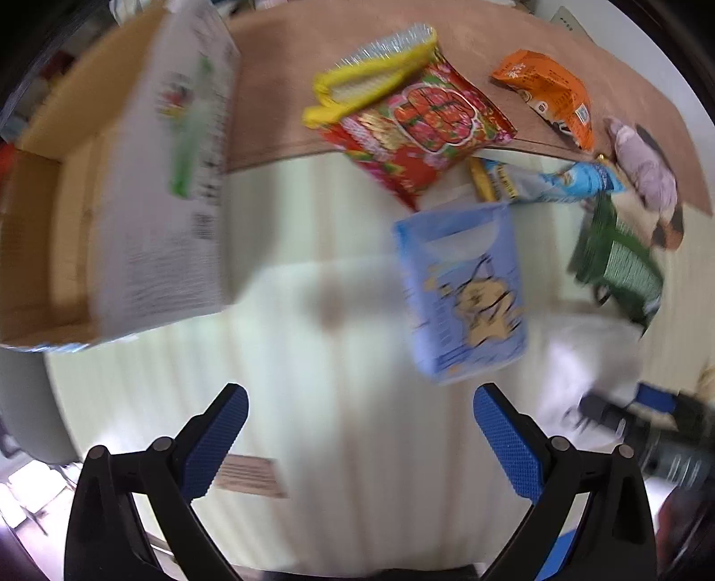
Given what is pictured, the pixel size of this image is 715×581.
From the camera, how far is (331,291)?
15.6 centimetres

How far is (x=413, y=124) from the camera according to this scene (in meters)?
0.12

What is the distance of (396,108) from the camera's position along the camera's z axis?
0.12m

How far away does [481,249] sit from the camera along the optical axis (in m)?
0.14

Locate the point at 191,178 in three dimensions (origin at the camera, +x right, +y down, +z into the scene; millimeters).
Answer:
(-96, -71, 122)

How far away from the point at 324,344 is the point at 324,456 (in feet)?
0.27

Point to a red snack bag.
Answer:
(420, 130)

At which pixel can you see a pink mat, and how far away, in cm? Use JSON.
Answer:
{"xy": [277, 112], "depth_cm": 14.6}

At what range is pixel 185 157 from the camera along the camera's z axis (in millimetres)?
113

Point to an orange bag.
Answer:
[550,94]

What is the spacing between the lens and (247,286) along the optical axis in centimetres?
15.7

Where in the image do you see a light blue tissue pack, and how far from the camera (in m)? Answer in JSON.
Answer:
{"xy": [465, 291], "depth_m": 0.145}

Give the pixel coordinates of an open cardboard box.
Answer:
[112, 215]

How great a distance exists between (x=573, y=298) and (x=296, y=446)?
0.22 meters

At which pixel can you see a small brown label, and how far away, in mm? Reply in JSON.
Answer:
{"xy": [246, 478], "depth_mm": 172}

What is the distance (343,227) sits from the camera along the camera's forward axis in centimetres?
15.2

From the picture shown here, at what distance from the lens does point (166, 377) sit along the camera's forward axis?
167mm

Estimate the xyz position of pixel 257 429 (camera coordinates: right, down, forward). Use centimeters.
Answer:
(-7.1, 8.7, 16.7)

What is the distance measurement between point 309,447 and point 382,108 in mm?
212
